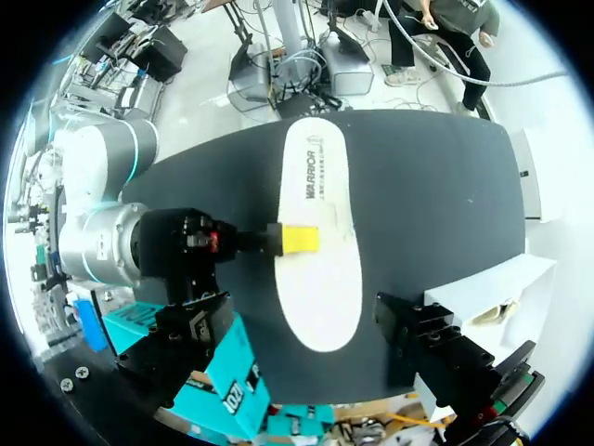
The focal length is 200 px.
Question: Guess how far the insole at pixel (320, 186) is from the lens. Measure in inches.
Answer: Estimated at 7.4 in.

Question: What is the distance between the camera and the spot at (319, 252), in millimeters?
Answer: Approximately 183 mm.

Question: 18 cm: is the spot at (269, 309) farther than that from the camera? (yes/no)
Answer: Yes.

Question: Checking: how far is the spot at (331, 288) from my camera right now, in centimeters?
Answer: The camera is 18.1 cm from the spot at (331, 288).

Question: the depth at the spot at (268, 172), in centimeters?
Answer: It's about 35.3 cm away.

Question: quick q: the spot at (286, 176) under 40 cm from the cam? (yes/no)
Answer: Yes.

